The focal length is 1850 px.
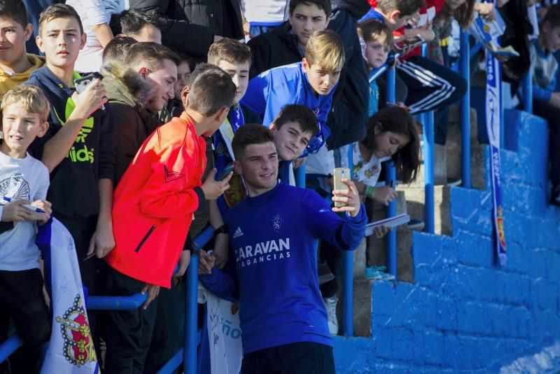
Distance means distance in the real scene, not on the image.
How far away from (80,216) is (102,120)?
43cm

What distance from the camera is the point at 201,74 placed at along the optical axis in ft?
24.2

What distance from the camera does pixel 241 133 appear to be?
7.83 metres

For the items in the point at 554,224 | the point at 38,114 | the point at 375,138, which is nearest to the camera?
the point at 38,114

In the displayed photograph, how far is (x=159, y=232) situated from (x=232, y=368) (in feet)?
3.70

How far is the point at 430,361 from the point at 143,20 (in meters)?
4.43

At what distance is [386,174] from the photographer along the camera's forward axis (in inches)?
455

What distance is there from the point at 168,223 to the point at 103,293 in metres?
0.36

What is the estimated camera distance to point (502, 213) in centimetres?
1464

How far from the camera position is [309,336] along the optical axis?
744 centimetres

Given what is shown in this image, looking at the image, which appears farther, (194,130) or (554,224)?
(554,224)

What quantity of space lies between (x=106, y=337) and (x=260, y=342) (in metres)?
0.82

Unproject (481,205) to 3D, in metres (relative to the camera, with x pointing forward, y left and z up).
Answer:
(14.08, -1.53, -0.14)

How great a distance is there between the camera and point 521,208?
15.3 m

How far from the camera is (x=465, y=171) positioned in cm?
1414

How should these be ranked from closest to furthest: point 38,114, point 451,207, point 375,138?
point 38,114 < point 375,138 < point 451,207

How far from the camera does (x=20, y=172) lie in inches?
246

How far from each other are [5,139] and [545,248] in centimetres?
1028

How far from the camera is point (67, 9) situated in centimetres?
720

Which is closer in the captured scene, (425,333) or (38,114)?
(38,114)

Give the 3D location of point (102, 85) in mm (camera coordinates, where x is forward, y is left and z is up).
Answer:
(6749, 648, 370)

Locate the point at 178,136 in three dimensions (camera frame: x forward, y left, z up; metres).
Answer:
(6.98, 0.38, 0.19)

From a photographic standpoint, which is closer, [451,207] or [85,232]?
[85,232]
